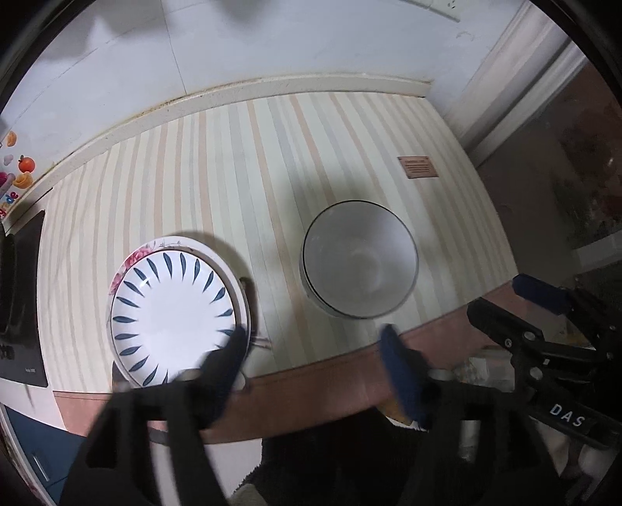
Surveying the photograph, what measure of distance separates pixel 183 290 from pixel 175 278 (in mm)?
19

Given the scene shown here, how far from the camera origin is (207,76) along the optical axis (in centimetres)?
29.6

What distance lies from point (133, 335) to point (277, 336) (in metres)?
0.20

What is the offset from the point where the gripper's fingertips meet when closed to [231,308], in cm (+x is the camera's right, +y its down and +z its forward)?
(-8.7, 1.2, 11.4)

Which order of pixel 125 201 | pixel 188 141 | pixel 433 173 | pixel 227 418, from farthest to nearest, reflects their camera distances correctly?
1. pixel 433 173
2. pixel 188 141
3. pixel 125 201
4. pixel 227 418

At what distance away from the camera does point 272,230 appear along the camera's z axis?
1.038 ft

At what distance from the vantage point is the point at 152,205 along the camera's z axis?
305 millimetres

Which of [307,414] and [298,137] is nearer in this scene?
[307,414]

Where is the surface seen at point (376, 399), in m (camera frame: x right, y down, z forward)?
(0.085, 0.181, 0.276)

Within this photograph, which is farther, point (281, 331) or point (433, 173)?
point (433, 173)

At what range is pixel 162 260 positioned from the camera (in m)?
0.25

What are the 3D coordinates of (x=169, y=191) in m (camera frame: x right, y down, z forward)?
(-0.225, -0.114, 0.314)

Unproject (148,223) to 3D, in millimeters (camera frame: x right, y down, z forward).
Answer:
(-250, -62, 298)

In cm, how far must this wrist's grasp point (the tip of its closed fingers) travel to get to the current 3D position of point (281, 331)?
16.8

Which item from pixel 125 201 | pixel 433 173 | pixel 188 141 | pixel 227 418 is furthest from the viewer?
pixel 433 173

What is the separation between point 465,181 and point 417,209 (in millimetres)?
161

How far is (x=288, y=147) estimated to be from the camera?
1.159 ft

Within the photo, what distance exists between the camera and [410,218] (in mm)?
346

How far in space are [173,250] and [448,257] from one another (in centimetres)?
39.2

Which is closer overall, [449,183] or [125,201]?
[125,201]

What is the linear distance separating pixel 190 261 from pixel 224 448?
1080 mm

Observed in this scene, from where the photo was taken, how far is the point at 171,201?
31.0cm

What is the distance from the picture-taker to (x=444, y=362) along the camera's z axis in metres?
0.30

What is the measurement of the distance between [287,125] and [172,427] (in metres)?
0.43

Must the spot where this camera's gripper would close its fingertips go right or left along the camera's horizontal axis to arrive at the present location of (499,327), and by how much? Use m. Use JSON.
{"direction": "right", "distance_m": 0.104}

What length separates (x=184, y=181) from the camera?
1.049 ft

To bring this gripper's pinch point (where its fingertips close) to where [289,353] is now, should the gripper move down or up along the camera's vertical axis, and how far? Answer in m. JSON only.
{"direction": "down", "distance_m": 0.075}
